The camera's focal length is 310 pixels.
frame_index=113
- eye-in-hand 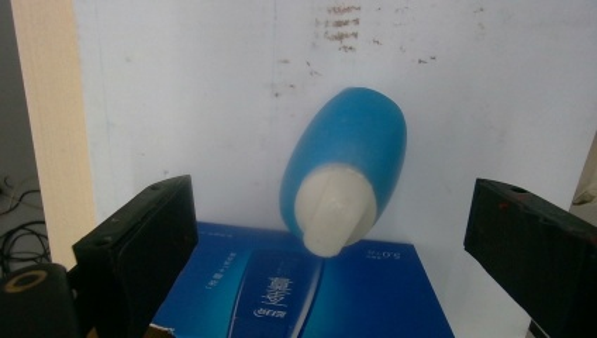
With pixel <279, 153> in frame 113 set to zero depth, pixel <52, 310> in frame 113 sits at -257 mm.
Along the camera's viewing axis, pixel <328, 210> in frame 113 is 112 mm out.
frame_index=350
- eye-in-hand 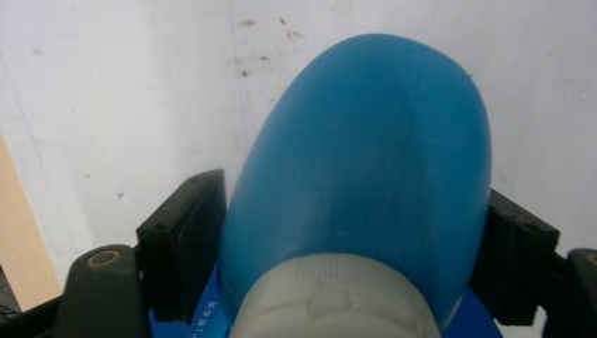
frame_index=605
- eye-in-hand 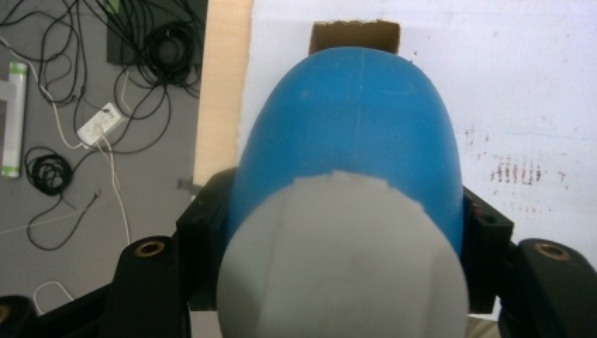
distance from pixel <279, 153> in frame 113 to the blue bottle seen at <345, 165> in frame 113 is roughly 189 mm
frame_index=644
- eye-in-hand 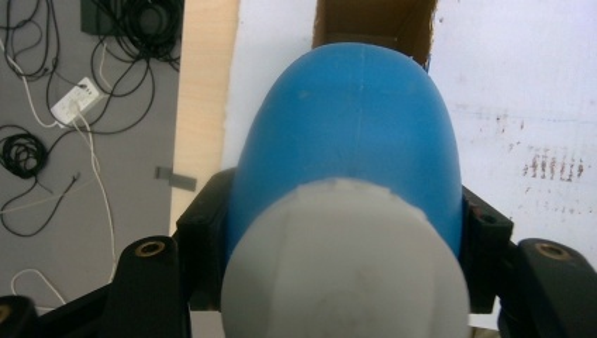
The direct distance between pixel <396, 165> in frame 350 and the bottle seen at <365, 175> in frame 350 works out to 7 mm.
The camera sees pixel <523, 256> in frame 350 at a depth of 73 mm.
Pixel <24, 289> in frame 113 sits 55 mm from the camera.
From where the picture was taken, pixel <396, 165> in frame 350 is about 68 mm away.
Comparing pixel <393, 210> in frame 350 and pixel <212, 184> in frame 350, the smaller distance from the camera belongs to pixel <393, 210> in frame 350.
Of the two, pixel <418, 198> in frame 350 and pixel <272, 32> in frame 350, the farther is pixel <272, 32> in frame 350.
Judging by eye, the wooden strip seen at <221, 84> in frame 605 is 542 mm from the camera.
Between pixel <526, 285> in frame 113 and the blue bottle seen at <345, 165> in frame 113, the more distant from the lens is the blue bottle seen at <345, 165> in frame 113.
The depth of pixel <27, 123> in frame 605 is 1422 mm.
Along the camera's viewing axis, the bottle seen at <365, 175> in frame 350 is 67 mm out.
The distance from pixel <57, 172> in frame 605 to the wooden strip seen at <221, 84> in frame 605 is 1319 mm.
